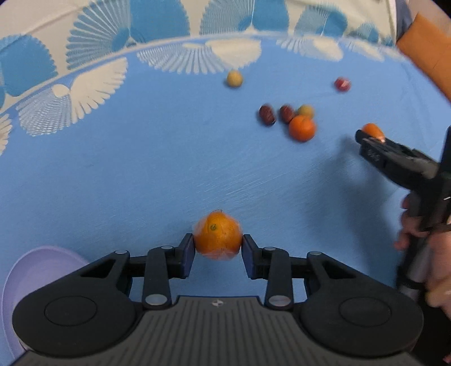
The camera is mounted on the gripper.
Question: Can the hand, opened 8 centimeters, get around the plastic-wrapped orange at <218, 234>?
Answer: Yep.

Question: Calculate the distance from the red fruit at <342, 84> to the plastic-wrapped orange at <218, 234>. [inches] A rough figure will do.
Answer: 16 inches.

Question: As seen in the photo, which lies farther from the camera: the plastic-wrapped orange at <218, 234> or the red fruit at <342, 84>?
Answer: The red fruit.

